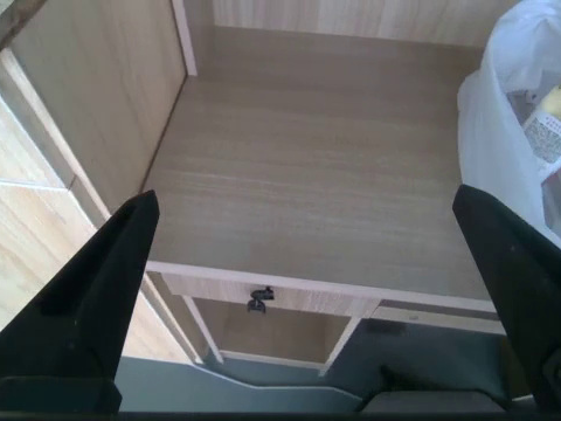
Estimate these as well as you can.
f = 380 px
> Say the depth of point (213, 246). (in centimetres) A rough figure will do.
44 centimetres.
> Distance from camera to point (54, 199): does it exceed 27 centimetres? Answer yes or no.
Yes.
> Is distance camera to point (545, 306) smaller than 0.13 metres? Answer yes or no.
Yes.
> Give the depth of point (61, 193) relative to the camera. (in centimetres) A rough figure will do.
35 centimetres.
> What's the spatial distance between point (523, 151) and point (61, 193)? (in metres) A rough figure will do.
0.45 metres.
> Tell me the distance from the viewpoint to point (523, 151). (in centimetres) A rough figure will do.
39 centimetres.
